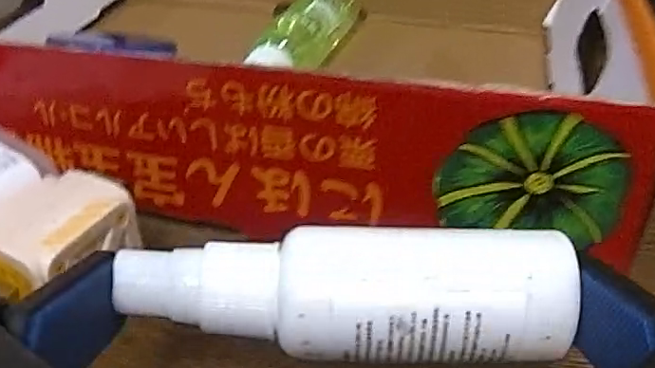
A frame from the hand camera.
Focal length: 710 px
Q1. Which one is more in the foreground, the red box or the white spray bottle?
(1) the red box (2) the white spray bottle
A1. (2)

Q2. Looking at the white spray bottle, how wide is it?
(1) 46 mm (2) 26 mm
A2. (2)

